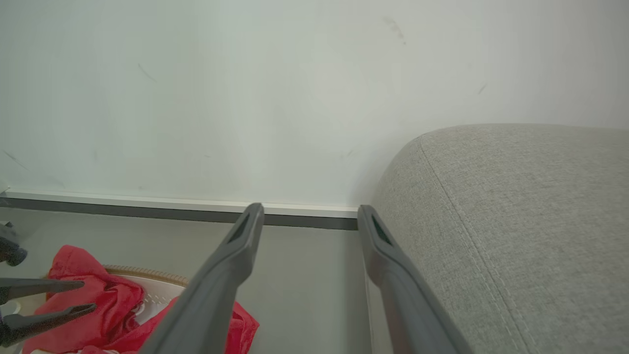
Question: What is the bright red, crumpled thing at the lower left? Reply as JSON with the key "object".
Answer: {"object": "cloth"}

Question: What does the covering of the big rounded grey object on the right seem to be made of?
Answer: Woven fabric

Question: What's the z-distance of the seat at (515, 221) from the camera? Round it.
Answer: 17 cm

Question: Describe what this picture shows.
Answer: A gripper's two dark fingers point toward a scuffed white wall, with a grey upholstered piece of furniture on the right and a round container holding red cloth on the grey floor at the lower left.

